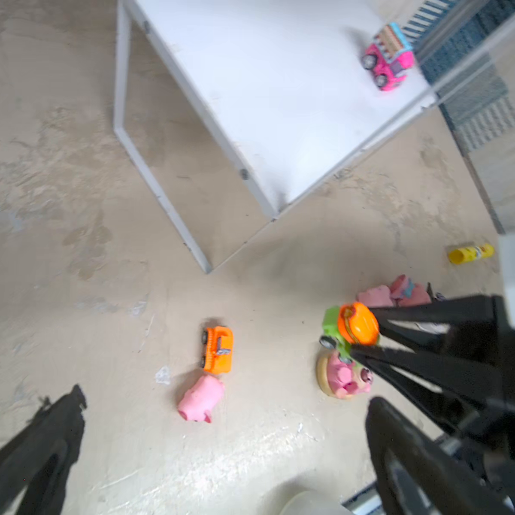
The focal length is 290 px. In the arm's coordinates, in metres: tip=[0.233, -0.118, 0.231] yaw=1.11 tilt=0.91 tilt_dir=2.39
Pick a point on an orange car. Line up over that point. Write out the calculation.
Orange car: at (217, 337)
Spot straight below the gripper: (145, 389)
Error right in the image ≈ 0.068 m
Error up in the image ≈ 0.046 m
Image right, in the arm's axes = (cos(yaw), sin(yaw)) = (cos(1.11), sin(1.11)) = (0.445, 0.896)
Image up, in the arm's axes = (-sin(yaw), cos(yaw)) = (-0.896, 0.445)
Move = error right × image right + error up × image up = 0.068 × (0.445, 0.896) + 0.046 × (-0.896, 0.445) = (-0.011, 0.081) m
Target = tip + move = (0.233, -0.118) + (-0.011, 0.081) = (0.222, -0.037) m
Distance to move = √((-0.011)² + 0.081²) = 0.082 m
Lined up before moving (within 0.02 m)? 0.082 ≥ 0.02, so no
